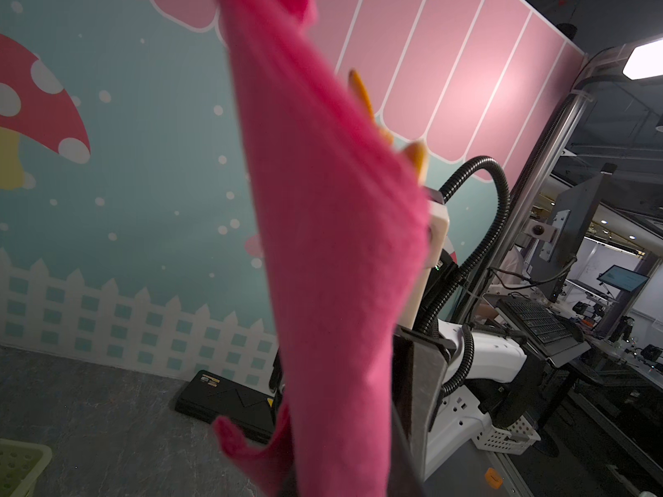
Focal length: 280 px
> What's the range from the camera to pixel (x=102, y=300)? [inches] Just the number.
24.2
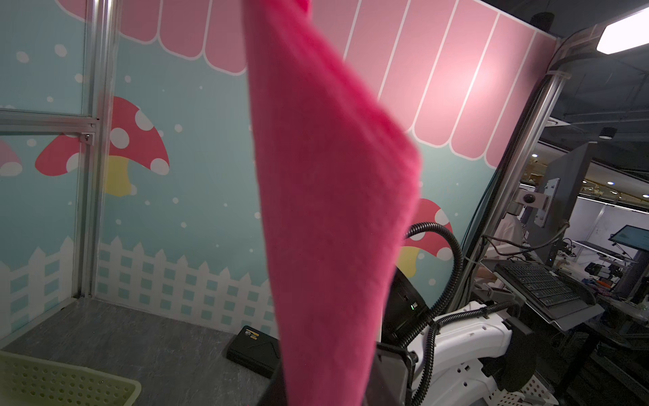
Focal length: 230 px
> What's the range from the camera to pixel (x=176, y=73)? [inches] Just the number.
20.9
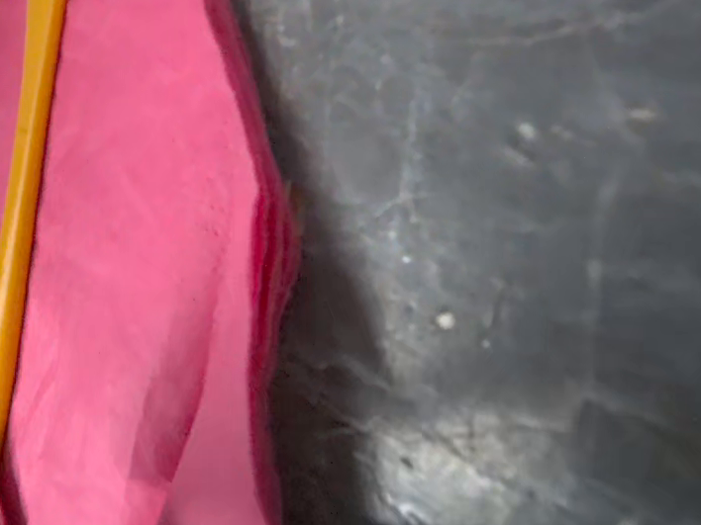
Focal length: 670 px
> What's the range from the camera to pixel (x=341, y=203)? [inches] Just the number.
3.6
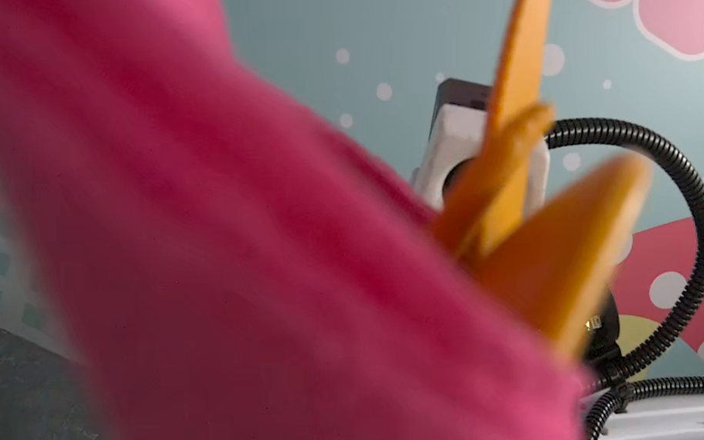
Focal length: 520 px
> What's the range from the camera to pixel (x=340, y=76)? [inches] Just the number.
23.3
